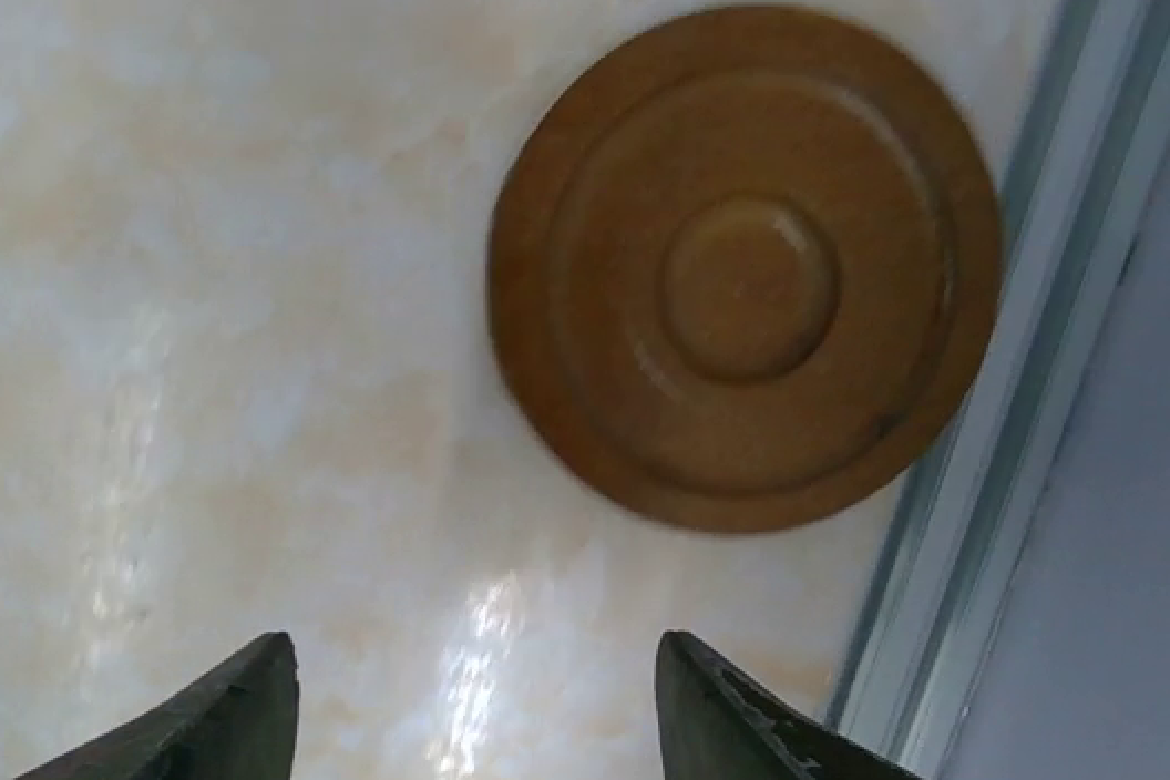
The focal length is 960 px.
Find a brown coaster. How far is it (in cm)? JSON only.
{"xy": [745, 244], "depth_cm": 20.8}
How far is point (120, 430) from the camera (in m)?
0.21
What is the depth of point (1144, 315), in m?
0.22
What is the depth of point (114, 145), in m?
0.20
